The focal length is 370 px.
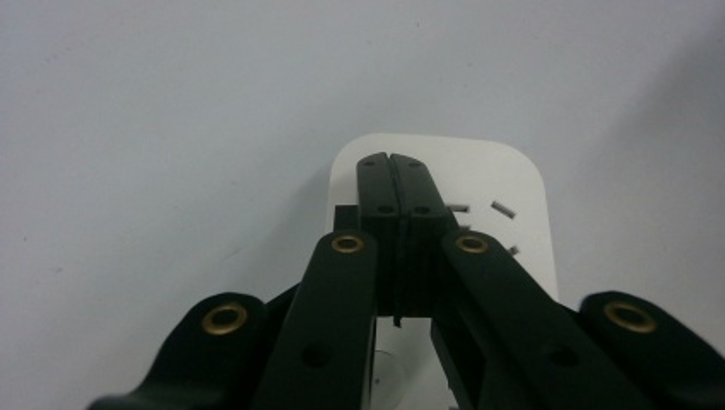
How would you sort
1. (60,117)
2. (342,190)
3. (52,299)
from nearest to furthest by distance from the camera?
(342,190) → (52,299) → (60,117)

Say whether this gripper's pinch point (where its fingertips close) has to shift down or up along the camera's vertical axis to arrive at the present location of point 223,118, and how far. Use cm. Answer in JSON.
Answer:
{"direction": "up", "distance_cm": 3.2}

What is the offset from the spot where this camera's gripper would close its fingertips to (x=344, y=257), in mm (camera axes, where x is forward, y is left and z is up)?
(-36, 8, -15)

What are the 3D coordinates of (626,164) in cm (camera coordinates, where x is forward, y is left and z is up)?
(15.6, -11.2, 1.7)

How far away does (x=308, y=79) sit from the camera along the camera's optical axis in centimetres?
16.5

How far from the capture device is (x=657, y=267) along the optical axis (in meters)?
0.140

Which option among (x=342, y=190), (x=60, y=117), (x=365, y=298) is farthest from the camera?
(x=60, y=117)

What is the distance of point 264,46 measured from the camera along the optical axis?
170mm

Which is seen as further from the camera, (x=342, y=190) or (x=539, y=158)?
(x=539, y=158)

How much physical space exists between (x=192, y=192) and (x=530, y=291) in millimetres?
125

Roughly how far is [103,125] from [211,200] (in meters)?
0.059

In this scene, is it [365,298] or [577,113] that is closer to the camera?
[365,298]

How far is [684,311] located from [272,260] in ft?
0.497

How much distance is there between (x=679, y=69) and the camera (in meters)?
0.176

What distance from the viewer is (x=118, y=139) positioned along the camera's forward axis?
0.492 ft

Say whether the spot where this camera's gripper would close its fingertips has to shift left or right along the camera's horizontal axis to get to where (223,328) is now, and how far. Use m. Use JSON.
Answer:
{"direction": "left", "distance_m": 0.027}

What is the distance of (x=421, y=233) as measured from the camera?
8.0 cm

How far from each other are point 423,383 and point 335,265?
1.73 inches

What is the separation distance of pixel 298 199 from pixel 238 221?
24mm

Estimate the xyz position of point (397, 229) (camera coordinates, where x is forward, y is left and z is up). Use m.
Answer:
(0.081, -0.008, -0.005)

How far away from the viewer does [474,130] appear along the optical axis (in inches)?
6.25

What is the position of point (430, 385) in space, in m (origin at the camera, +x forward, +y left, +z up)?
(0.090, -0.016, -0.044)

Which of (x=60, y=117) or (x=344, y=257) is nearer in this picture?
(x=344, y=257)

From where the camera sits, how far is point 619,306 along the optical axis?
0.062 metres

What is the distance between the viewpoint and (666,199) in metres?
0.151

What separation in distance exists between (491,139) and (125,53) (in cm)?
16.6

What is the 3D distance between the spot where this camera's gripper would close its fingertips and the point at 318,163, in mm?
49
